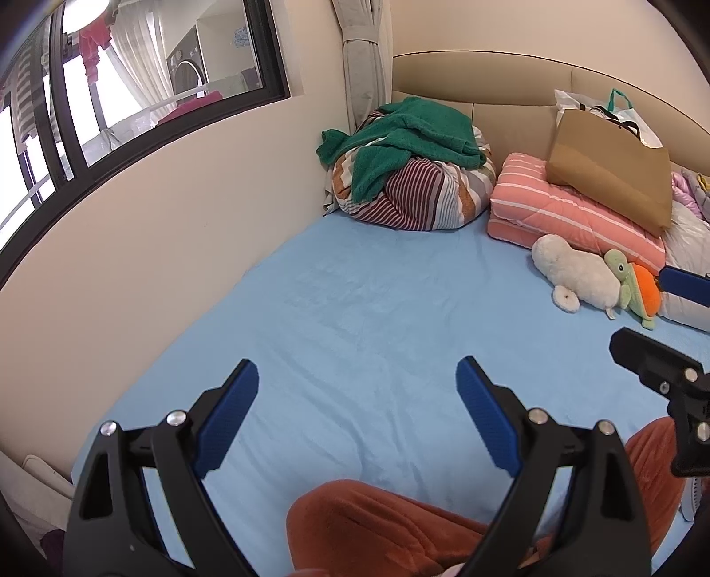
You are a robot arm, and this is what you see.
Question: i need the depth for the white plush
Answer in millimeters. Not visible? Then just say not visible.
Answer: about 504 millimetres

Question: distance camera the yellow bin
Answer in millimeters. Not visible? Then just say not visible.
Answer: not visible

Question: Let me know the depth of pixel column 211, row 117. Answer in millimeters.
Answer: about 636 millimetres

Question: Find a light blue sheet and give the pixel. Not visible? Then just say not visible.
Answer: column 377, row 320

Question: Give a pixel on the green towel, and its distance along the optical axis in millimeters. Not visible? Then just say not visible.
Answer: column 412, row 137, 764 millimetres

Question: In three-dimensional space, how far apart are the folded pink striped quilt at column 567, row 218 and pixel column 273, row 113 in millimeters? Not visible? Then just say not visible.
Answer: about 936 millimetres

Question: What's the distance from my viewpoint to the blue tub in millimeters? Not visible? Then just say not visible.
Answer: not visible

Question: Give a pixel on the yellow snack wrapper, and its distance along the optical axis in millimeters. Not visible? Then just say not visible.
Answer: not visible

